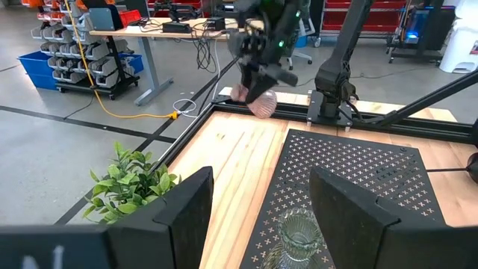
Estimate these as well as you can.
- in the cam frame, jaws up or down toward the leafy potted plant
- Should be down.
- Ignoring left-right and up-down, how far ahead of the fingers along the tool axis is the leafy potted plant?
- I'd say 23.3 centimetres.
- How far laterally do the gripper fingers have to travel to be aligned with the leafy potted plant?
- It's 17.7 centimetres to the left.
